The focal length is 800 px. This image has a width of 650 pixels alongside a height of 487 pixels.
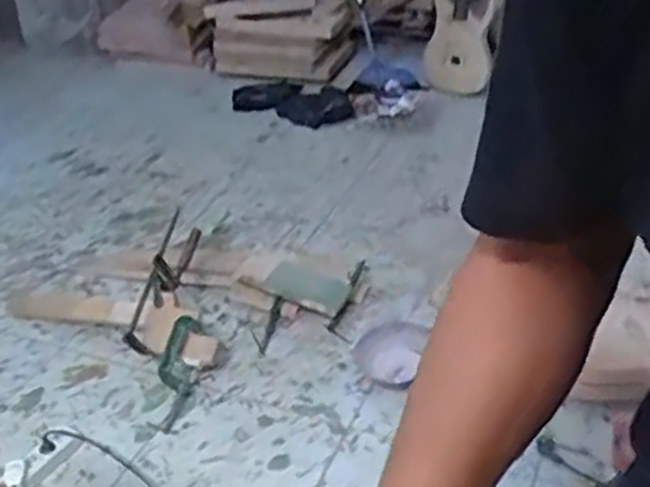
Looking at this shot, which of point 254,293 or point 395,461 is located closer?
point 395,461

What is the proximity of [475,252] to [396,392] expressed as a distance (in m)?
1.331

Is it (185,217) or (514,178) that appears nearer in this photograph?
(514,178)

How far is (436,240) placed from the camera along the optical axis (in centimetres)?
232.1

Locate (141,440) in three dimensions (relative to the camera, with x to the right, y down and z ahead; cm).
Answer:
(-39.3, 42.4, 167.8)

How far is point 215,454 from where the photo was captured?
5.406 ft

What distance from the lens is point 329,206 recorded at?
8.235 ft

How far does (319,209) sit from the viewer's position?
2.497 metres

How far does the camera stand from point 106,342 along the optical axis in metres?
1.971

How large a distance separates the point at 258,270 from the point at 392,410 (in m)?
0.558

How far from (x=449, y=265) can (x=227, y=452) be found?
0.910 meters

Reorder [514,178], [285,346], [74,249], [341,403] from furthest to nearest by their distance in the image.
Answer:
1. [74,249]
2. [285,346]
3. [341,403]
4. [514,178]

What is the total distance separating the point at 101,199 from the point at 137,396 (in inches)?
39.68

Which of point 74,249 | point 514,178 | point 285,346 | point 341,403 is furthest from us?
point 74,249

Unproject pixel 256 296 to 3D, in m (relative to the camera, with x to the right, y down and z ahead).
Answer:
(-0.175, 0.134, 2.016)

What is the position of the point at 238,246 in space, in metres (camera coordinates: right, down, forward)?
(-0.242, 0.008, 2.247)

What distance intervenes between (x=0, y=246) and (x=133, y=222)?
39.7 centimetres

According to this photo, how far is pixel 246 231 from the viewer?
2.372 meters

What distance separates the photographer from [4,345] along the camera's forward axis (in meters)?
1.923

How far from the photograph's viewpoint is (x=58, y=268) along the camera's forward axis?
86.68 inches

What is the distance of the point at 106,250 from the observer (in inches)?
89.81

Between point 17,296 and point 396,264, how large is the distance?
40.45 inches

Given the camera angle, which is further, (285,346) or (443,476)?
(285,346)
